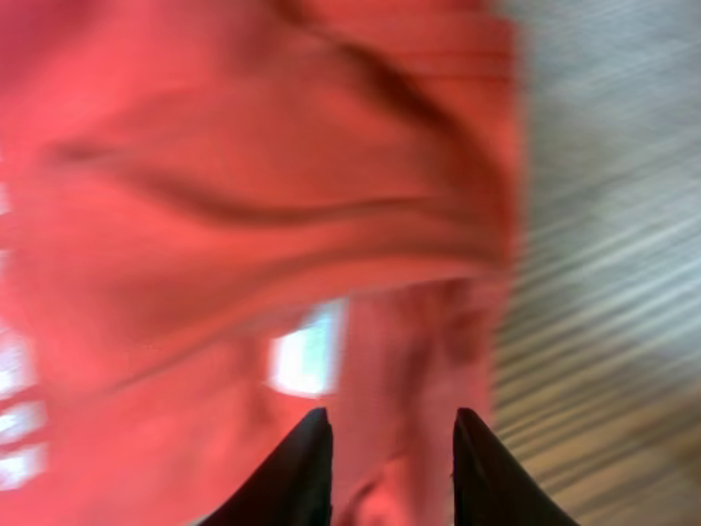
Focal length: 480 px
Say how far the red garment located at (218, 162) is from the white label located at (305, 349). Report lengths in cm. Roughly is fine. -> About 7 cm
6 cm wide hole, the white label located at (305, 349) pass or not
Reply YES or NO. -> YES
